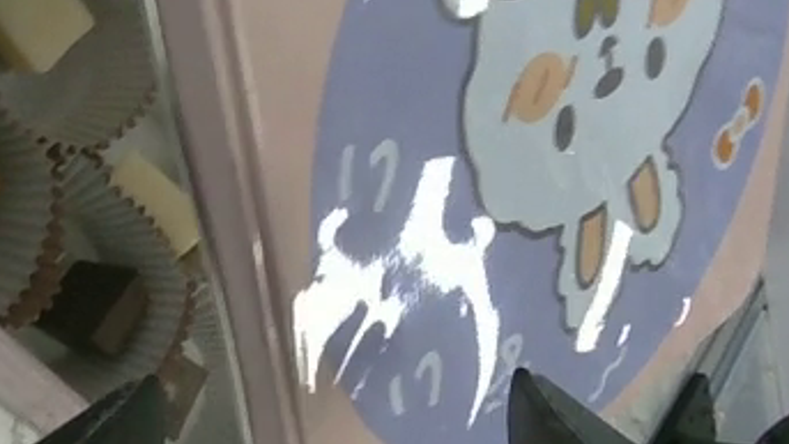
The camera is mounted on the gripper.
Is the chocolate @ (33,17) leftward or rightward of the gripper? Left
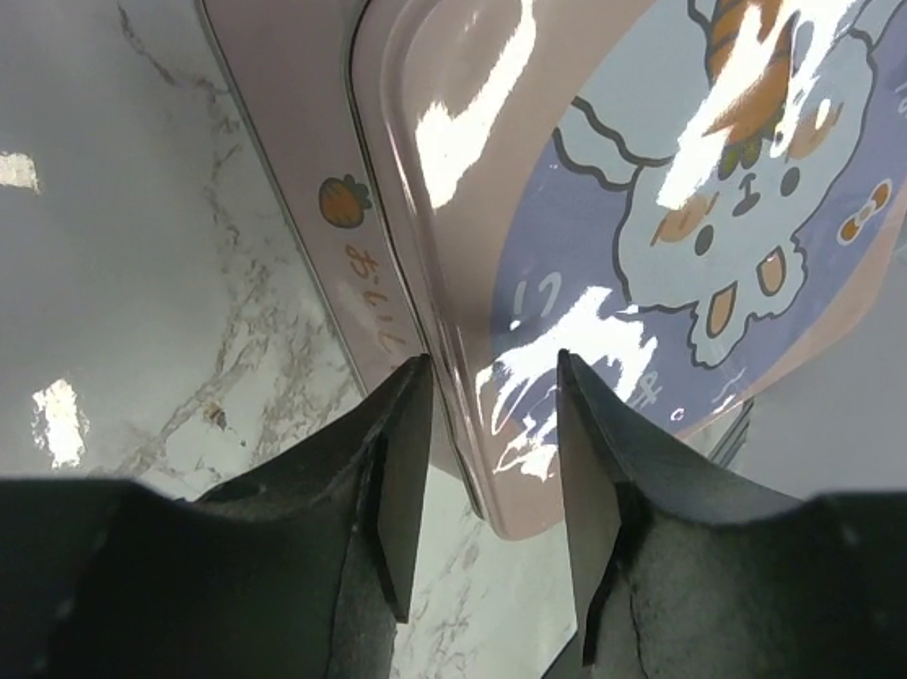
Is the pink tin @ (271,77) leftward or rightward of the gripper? Left
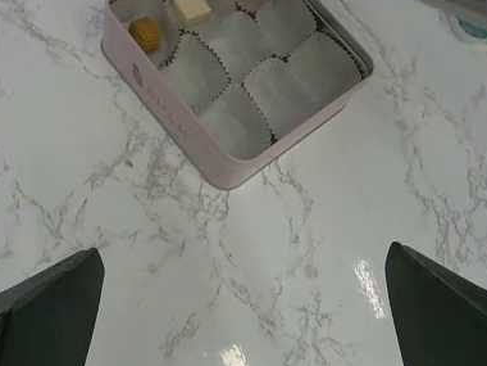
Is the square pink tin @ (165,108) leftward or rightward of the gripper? Left
